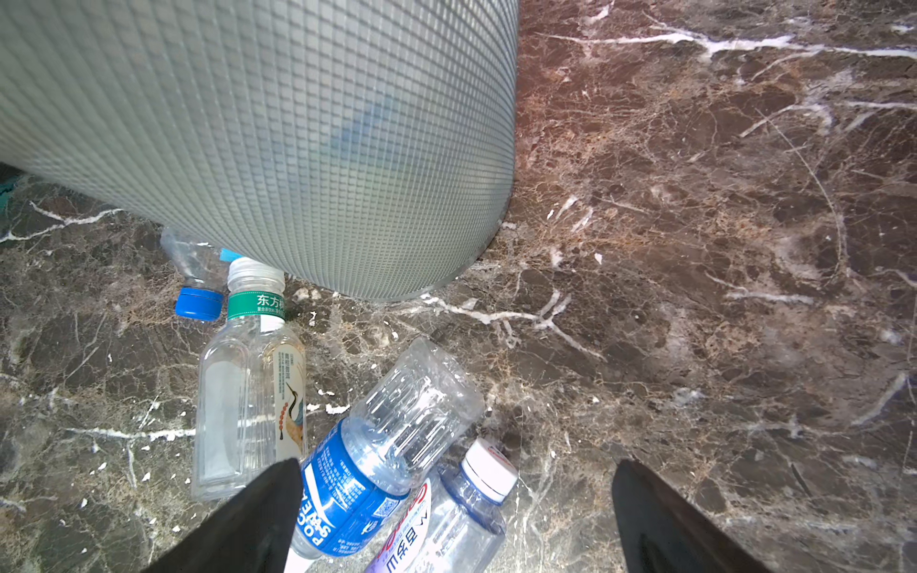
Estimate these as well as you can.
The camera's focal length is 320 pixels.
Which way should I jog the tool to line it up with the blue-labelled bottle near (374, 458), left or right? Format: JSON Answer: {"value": "left"}
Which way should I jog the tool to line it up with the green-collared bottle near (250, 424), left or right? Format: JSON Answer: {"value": "left"}
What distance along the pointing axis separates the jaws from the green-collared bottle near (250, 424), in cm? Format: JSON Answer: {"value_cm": 9.3}
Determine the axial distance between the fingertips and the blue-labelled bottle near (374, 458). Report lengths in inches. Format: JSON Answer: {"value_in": 2.5}
